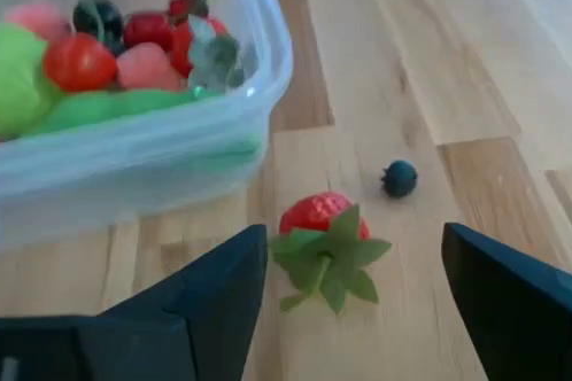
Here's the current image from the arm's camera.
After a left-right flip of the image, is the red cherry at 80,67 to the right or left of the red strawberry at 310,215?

Right.

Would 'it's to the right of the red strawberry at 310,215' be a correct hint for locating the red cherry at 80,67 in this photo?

No.

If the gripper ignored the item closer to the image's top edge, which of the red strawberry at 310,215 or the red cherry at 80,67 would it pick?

The red strawberry.

